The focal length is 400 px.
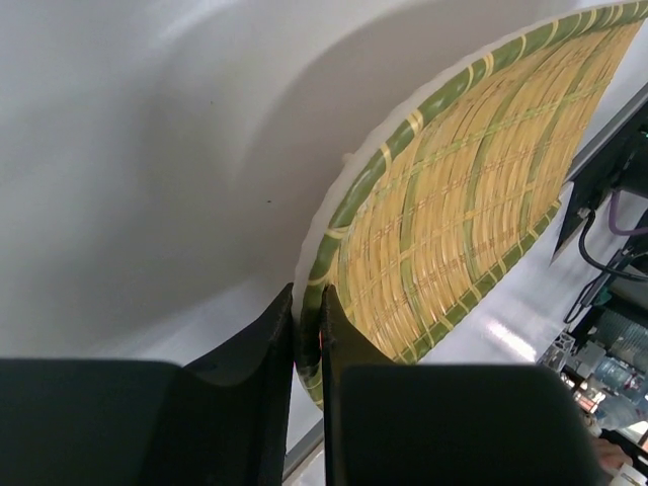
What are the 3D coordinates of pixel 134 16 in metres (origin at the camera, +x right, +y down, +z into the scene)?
(-0.042, -0.050, 0.086)

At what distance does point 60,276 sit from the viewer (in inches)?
4.07

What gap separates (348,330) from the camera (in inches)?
3.88

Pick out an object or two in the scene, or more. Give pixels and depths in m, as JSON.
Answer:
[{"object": "tray", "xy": [476, 203], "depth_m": 0.208}]

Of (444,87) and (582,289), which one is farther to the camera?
(582,289)

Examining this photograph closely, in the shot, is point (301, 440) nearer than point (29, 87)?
Yes

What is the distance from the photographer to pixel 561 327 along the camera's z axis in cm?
68.7

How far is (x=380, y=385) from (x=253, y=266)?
0.389 ft

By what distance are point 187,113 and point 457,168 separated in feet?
0.404

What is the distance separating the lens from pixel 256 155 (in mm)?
124

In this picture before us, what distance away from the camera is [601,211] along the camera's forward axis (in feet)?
1.496

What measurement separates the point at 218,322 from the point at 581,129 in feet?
0.707

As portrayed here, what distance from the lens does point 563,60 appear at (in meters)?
0.161

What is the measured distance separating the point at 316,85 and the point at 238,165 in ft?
0.117

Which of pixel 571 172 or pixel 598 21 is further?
pixel 571 172

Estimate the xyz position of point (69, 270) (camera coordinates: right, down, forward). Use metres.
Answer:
(-0.067, 0.006, 0.104)

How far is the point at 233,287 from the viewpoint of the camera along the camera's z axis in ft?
0.478

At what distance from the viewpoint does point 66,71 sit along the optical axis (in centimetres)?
8.3
